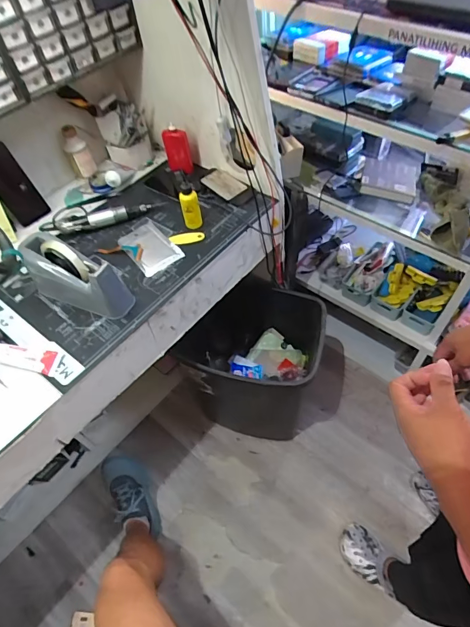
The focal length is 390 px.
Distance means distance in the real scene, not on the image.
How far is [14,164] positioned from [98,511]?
1006 mm

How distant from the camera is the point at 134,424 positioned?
1352mm

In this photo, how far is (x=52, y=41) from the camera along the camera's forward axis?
67.6 cm

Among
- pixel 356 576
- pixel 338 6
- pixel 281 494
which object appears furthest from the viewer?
pixel 281 494

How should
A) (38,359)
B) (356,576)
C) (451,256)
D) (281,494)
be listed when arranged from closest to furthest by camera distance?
1. (38,359)
2. (451,256)
3. (356,576)
4. (281,494)

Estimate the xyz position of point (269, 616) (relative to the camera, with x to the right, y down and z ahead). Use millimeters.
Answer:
(94, 835, 1029)

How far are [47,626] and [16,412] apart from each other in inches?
32.42

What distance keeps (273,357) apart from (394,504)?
0.593 m

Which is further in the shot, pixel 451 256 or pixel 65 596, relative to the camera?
pixel 65 596

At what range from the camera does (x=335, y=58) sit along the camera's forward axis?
1.054m

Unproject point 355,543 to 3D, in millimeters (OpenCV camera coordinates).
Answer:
(343, 657, 1068)

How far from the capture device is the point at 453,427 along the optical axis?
37.0 cm

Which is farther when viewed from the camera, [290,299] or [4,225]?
[290,299]

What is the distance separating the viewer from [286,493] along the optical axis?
4.026 ft

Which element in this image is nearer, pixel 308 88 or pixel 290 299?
pixel 308 88

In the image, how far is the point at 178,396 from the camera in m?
1.411

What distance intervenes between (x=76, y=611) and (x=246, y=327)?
3.086 ft

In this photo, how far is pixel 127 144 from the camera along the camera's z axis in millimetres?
906

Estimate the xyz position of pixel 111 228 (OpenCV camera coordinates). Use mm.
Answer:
(-259, -178, 838)

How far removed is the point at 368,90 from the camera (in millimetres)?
927

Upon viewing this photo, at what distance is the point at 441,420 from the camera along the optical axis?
0.380 m

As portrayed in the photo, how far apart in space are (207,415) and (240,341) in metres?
0.316

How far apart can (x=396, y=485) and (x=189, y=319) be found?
895mm
